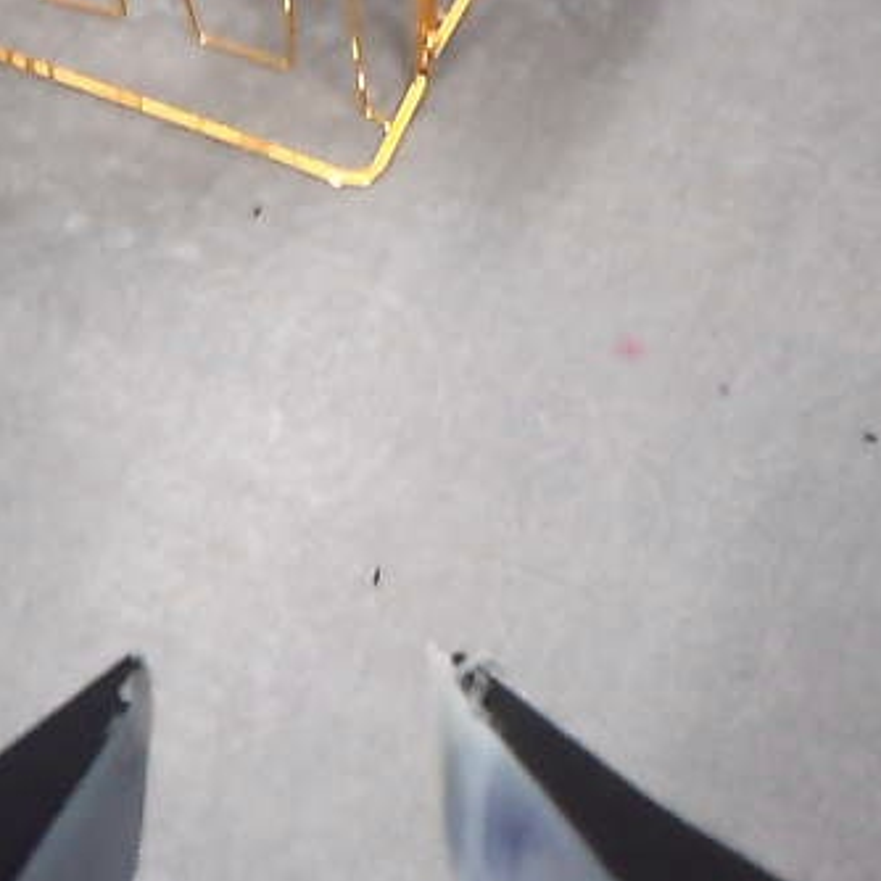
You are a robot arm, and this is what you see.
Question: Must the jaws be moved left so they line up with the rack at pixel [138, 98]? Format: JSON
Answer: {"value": true}

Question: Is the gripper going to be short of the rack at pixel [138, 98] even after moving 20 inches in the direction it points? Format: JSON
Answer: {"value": false}

